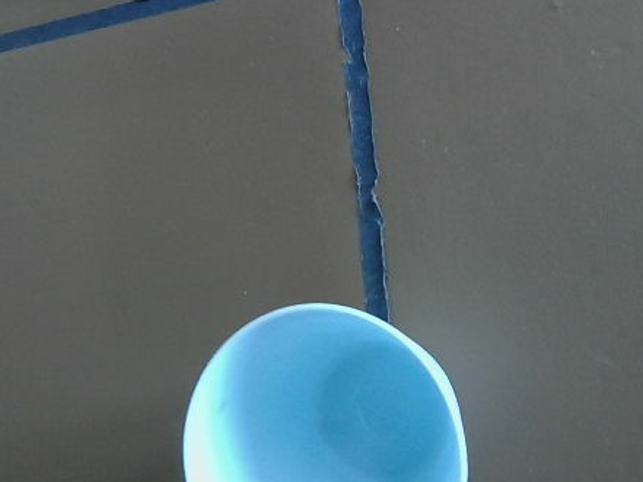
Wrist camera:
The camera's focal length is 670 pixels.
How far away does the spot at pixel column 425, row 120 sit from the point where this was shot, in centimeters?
26.5
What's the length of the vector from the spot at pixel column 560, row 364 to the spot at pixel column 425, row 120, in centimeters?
10.4
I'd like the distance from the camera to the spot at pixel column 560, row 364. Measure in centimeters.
24.2
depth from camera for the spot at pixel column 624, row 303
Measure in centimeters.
23.8
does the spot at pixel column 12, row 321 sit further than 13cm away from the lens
yes
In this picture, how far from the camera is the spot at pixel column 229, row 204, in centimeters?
28.5
